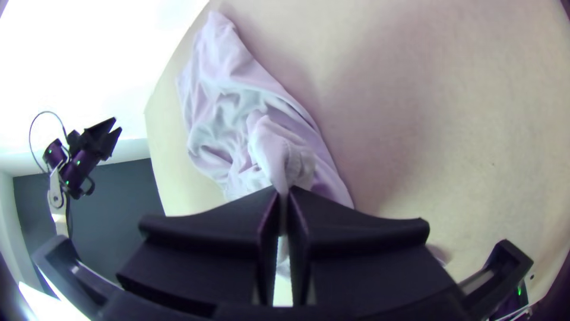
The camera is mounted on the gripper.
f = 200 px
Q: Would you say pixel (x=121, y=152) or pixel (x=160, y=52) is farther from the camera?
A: Pixel (x=121, y=152)
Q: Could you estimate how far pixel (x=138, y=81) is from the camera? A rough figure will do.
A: About 567 mm
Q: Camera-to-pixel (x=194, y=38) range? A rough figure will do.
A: About 372 mm
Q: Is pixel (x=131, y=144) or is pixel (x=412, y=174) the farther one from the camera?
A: Pixel (x=131, y=144)
